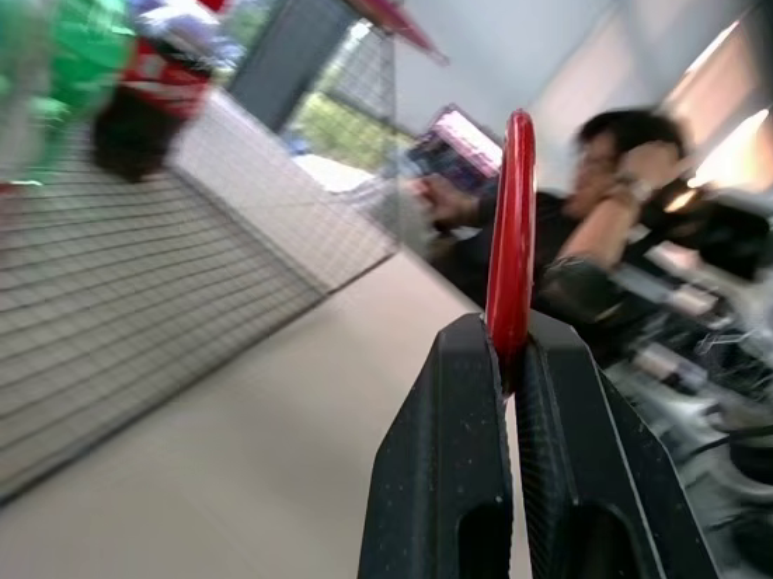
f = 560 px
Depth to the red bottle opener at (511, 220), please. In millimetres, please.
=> 84 mm.
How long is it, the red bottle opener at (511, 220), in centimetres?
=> 4.5 cm.
